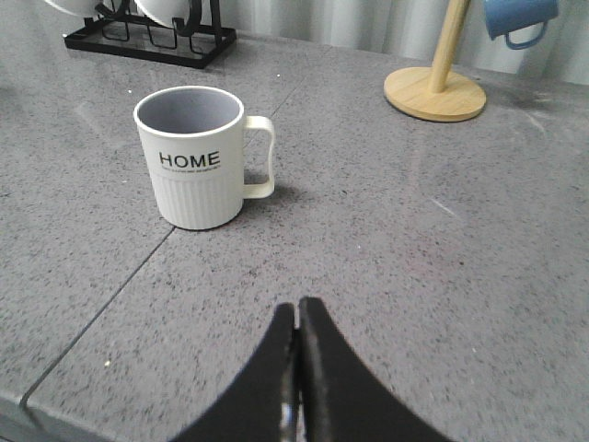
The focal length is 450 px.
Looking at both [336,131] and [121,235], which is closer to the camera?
[121,235]

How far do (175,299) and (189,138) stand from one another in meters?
0.117

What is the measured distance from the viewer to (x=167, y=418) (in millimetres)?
265

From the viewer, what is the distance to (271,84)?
2.004 ft

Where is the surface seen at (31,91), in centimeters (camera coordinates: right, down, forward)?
(-32.6, -14.9, 57.3)

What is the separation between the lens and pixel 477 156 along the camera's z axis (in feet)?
1.602

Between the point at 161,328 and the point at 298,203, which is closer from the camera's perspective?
the point at 161,328

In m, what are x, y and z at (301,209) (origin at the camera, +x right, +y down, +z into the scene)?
(0.009, -0.001, 0.412)

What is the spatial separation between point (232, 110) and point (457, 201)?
0.737ft

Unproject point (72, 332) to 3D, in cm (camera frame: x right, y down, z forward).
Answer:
(-14.8, 8.3, 30.8)

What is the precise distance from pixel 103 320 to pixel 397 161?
31.7 cm

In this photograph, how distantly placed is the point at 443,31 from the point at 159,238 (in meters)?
0.404

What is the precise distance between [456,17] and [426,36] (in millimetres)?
180

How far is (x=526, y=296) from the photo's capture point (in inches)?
13.49

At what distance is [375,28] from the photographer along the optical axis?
724 mm

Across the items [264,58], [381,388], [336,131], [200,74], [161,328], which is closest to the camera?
[381,388]

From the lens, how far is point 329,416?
0.067m

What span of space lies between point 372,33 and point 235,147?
0.479m

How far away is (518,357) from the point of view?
0.993ft

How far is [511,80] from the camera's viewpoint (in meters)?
0.637

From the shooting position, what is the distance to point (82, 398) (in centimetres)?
27.4

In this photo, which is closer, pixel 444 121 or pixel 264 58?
pixel 444 121

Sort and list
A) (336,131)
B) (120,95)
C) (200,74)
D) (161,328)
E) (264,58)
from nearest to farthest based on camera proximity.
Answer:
(161,328)
(336,131)
(120,95)
(200,74)
(264,58)
